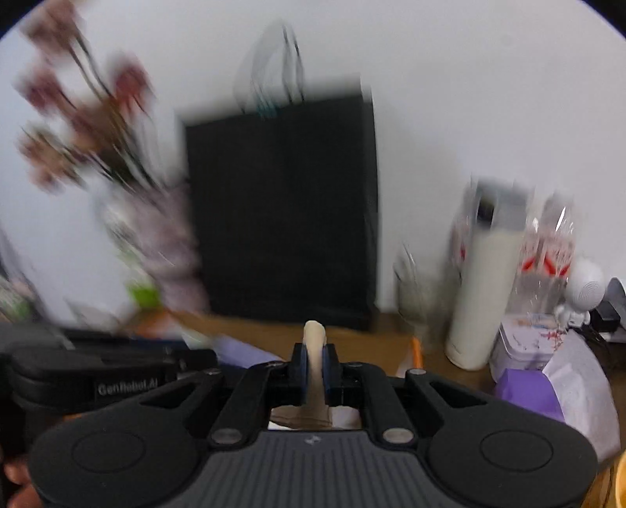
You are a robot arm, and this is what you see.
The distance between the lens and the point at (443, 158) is 33.6 cm.
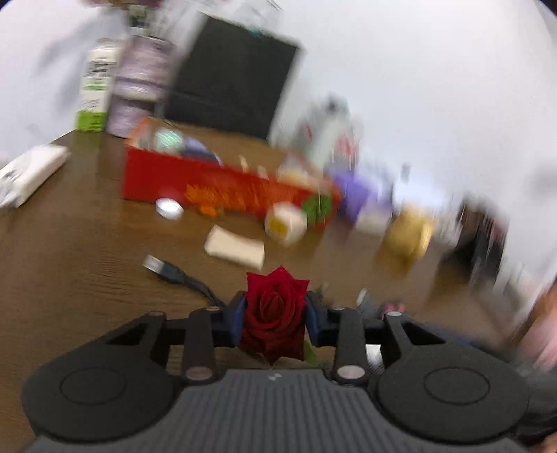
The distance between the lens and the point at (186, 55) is 43.8 cm.
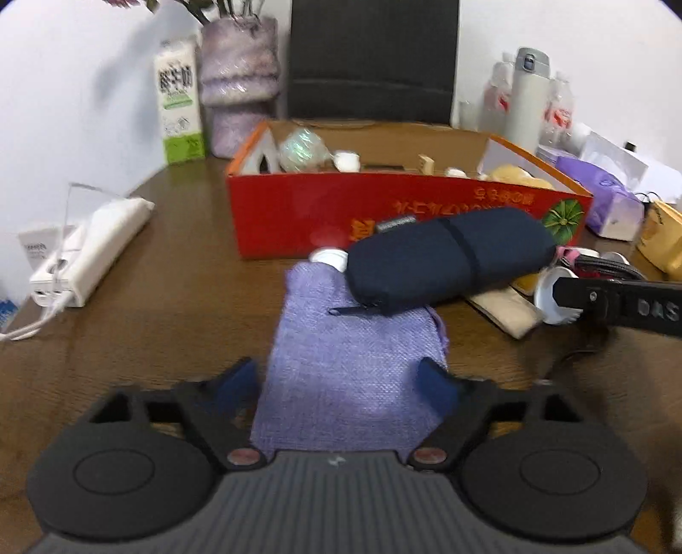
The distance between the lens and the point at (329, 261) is 22.6 cm.
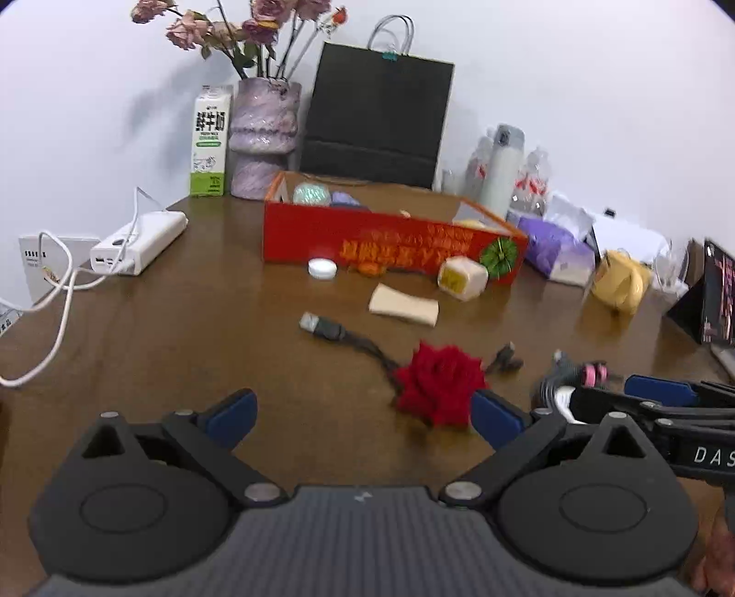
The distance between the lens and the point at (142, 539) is 3.8 cm.
